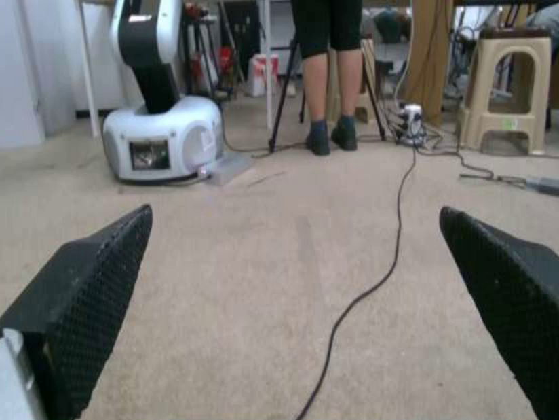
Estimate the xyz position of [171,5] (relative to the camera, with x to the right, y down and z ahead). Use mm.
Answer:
(-413, -590, 1252)

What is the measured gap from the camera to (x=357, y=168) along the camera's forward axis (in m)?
1.491

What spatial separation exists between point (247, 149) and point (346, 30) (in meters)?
0.637

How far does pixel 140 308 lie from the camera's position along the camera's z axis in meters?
0.771

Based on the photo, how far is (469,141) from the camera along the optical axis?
1736mm

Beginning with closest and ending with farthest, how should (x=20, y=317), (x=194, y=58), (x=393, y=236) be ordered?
1. (x=20, y=317)
2. (x=393, y=236)
3. (x=194, y=58)

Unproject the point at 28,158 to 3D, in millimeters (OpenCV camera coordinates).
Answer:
(-1279, -198, 1645)

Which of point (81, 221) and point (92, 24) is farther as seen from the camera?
point (92, 24)

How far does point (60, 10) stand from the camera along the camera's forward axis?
206.1cm

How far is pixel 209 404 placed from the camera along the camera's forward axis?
57.9 cm

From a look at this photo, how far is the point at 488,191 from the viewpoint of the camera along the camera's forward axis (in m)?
1.305

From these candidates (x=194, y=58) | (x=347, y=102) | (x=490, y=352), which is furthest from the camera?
(x=194, y=58)

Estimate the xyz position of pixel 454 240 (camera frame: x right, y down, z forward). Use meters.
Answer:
(0.062, 0.008, 0.120)

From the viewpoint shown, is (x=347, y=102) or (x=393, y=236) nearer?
(x=393, y=236)

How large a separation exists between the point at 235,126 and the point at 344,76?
750mm

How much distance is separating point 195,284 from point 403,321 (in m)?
0.499

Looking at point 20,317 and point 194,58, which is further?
point 194,58

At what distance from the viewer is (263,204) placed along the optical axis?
47.61 inches

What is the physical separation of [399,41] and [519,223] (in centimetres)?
174.4

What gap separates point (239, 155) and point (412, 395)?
111.1cm

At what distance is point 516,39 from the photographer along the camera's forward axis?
1.573 metres

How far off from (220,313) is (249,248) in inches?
9.47

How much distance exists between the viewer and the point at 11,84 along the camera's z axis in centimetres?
175.5
